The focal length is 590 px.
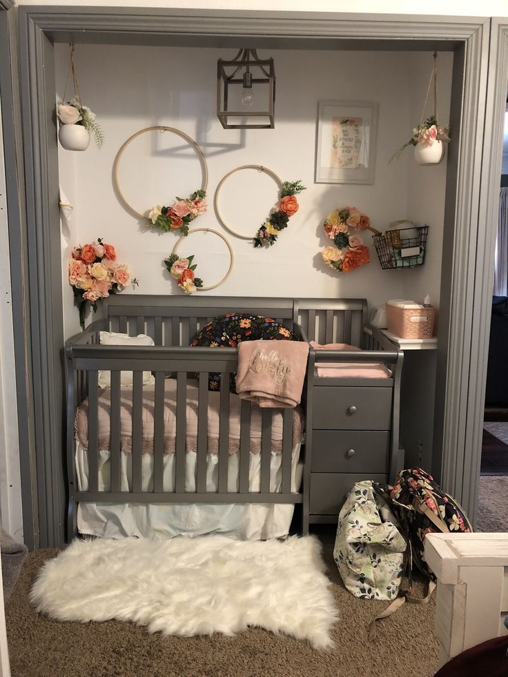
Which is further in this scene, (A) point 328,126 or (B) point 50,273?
(A) point 328,126

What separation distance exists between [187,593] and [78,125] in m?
1.85

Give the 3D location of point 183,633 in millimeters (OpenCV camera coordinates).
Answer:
(-225, 945, 1897)

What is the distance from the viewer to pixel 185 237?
10.4 feet

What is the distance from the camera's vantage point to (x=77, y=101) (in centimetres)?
238

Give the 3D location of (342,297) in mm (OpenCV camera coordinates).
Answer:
(492, -230, 3281)

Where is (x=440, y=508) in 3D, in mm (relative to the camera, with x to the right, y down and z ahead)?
(688, 630, 2188)

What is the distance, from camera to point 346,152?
3.15 meters

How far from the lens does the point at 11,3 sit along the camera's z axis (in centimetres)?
211

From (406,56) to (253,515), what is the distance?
2.43 meters

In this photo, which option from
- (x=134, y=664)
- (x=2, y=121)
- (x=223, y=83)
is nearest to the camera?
(x=134, y=664)

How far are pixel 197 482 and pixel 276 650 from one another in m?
0.78

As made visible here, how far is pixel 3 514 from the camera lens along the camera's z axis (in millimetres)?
2219

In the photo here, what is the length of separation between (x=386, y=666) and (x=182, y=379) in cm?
122

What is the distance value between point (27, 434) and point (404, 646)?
155 centimetres

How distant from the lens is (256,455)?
247 cm

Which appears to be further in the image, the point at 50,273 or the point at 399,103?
the point at 399,103

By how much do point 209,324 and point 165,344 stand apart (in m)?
0.34

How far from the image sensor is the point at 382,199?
3.21 m

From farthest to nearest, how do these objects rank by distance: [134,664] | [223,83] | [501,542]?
[223,83] > [134,664] > [501,542]

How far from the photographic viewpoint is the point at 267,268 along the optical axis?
10.6ft

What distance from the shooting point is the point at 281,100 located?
311 cm

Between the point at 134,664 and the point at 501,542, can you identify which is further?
the point at 134,664
